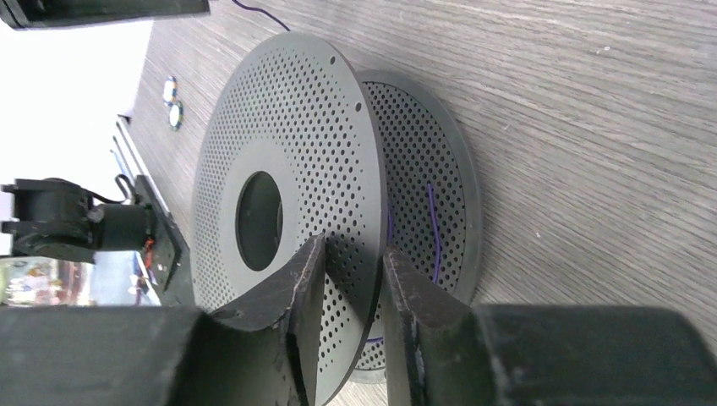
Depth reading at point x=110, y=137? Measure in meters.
0.701
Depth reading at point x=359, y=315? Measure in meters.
0.135
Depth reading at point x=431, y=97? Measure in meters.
0.204
